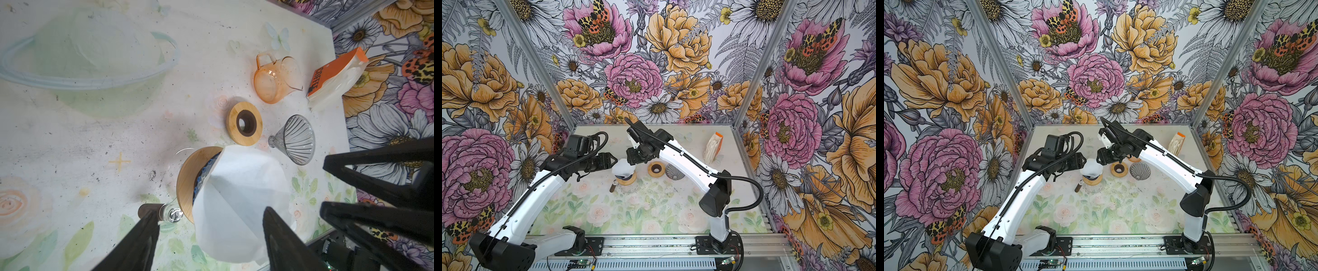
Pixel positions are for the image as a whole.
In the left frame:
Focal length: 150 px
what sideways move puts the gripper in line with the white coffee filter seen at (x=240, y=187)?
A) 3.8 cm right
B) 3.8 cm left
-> A
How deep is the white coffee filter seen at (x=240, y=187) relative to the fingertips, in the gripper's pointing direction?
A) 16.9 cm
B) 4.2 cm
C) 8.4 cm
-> C
